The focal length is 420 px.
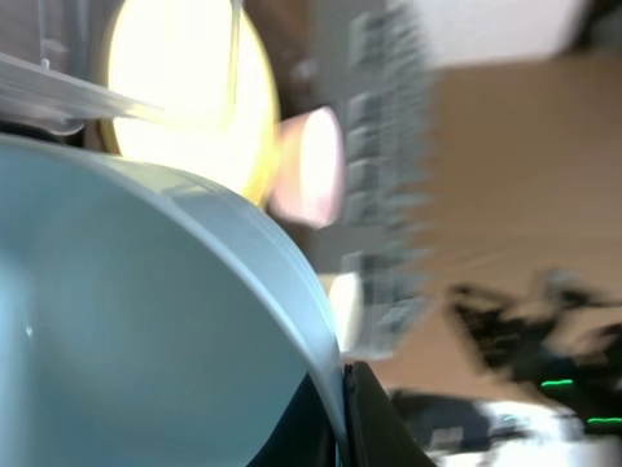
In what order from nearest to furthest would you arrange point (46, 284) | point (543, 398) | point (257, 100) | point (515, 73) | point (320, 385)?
1. point (320, 385)
2. point (46, 284)
3. point (257, 100)
4. point (543, 398)
5. point (515, 73)

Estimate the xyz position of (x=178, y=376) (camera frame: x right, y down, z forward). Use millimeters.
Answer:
(-43, 47, 139)

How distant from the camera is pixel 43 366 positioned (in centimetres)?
13.8

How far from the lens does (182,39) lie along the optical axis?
0.31 metres

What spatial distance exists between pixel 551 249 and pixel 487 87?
409 mm

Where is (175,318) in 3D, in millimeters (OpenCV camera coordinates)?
(-42, 27, 134)

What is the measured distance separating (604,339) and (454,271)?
0.59 meters

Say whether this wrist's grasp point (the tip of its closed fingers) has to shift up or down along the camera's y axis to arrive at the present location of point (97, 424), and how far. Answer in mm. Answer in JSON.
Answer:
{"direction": "down", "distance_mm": 29}

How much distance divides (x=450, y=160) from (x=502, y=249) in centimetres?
24.7

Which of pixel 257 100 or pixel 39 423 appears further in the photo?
pixel 257 100

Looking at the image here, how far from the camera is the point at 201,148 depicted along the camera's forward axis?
33.0 centimetres

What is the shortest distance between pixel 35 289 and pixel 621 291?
3.546ft

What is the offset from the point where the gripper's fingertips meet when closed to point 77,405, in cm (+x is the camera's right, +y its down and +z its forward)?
(-8.1, 2.2, 4.6)

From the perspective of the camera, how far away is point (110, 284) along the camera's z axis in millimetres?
133

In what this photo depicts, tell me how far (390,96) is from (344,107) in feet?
0.19

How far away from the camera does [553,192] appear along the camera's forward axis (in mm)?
929

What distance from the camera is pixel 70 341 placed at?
139 mm

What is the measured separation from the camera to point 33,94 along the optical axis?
19.9 cm

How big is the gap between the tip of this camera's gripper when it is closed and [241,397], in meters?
0.05

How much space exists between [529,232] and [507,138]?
22.8 cm

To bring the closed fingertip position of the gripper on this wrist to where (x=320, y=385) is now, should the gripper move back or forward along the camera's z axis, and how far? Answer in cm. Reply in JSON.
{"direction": "back", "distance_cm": 2.4}

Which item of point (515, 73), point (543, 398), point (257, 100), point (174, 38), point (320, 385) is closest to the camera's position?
point (320, 385)

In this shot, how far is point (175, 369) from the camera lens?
0.14 meters

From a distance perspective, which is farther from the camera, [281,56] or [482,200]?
[482,200]

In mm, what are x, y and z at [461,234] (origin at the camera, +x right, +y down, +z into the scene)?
(367, 2, 1001)

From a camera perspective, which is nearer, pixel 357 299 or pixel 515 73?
pixel 357 299

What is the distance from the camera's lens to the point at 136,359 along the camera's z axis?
0.14m
